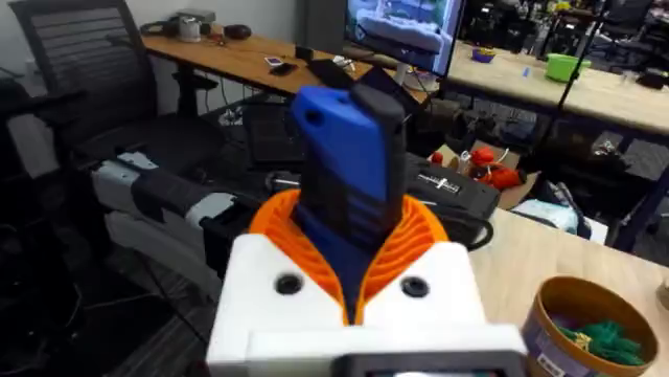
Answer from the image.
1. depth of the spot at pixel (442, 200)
about 73.2 cm
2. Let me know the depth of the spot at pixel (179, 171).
about 148.9 cm
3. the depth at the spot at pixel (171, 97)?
about 230.3 cm
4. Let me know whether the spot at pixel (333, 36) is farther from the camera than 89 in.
yes
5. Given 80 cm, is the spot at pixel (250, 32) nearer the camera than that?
no
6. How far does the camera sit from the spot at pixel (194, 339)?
about 131.4 cm
